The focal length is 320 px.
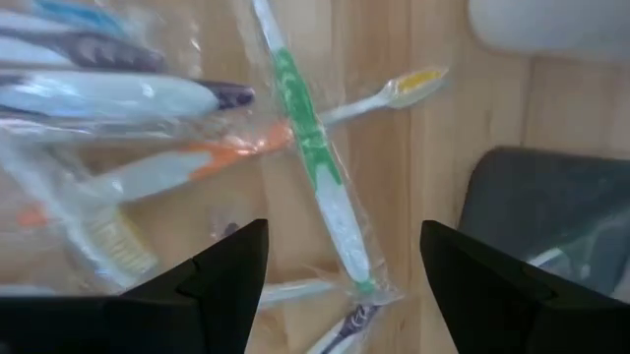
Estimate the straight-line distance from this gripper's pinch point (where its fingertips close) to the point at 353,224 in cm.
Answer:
3.9

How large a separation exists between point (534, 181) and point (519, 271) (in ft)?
0.550

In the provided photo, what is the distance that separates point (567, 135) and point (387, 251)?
140 mm

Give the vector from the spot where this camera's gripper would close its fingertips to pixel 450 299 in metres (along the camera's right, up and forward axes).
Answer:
(0.027, -0.015, -0.022)

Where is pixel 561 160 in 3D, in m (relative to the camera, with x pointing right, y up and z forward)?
(0.161, 0.012, 0.207)

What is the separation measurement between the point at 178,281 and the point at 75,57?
0.078 meters

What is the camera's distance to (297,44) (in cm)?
13.8

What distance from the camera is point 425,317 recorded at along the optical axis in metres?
0.207

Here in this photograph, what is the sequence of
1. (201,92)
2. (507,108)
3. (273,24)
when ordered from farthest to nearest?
(507,108)
(273,24)
(201,92)

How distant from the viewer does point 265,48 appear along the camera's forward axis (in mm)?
135

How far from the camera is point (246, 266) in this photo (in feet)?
0.270

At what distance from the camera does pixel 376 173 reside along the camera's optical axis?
0.167m

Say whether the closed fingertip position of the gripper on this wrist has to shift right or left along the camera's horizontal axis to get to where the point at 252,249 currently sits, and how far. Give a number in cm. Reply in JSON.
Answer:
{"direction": "left", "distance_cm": 2.8}

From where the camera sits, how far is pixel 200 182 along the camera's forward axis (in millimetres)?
141

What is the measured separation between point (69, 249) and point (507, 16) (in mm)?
224

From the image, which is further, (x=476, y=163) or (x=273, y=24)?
(x=476, y=163)

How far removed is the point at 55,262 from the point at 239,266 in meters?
0.103

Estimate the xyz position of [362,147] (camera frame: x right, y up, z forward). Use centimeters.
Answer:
(2.4, 1.6, 16.1)

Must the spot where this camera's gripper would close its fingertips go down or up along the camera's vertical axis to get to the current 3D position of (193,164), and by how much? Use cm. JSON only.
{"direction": "up", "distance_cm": 2.4}

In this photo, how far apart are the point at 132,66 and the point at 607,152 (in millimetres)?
286

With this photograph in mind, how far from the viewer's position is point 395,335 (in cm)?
20.2

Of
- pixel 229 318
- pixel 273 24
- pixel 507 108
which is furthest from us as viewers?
pixel 507 108

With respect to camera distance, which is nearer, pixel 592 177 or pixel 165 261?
pixel 165 261

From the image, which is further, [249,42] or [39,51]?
[249,42]

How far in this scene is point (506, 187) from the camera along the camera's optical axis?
0.650 feet

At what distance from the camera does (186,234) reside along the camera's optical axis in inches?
5.72

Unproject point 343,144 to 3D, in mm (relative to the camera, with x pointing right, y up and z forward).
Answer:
(14, 17, 157)
